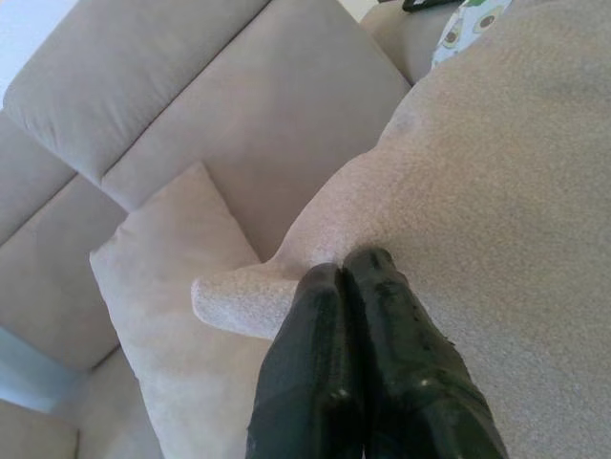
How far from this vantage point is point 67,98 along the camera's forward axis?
682mm

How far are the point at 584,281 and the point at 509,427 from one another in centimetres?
4.2

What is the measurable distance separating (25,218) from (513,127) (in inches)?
46.51

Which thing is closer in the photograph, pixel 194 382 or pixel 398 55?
pixel 194 382

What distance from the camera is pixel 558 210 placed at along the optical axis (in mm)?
105

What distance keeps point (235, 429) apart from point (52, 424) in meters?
0.697

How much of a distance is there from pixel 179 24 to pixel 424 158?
73.0 cm

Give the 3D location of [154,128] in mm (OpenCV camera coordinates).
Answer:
(-283, -205, 735)

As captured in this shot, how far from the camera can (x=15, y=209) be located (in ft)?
3.233

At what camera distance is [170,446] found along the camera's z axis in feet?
1.843

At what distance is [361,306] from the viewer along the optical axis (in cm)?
7.3

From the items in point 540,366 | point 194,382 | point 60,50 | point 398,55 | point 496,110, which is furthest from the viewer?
point 398,55

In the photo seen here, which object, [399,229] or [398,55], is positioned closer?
[399,229]

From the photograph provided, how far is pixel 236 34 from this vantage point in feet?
2.406

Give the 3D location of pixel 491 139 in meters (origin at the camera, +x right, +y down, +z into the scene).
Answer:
(0.057, -0.029, 0.116)

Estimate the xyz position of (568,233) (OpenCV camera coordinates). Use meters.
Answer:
(0.071, -0.001, 0.103)

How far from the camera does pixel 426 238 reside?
10.3 cm

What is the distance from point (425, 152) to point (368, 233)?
3.3cm

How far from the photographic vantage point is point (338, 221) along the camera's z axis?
10.7cm

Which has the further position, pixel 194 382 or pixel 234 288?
pixel 194 382

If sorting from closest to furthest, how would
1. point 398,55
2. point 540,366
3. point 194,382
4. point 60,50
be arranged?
1. point 540,366
2. point 194,382
3. point 60,50
4. point 398,55

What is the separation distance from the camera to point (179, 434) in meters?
0.554

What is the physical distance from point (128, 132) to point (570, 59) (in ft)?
2.443
